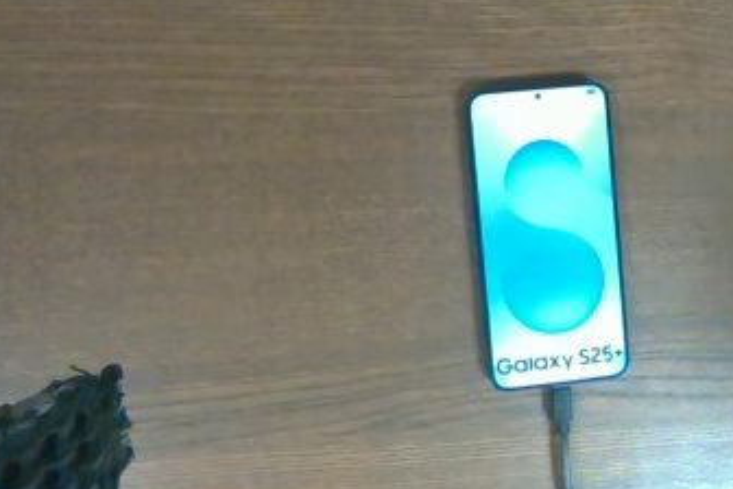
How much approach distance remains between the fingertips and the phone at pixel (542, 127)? approx. 27.5 cm
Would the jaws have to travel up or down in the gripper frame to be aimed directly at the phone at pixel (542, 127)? down
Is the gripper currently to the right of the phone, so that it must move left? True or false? false
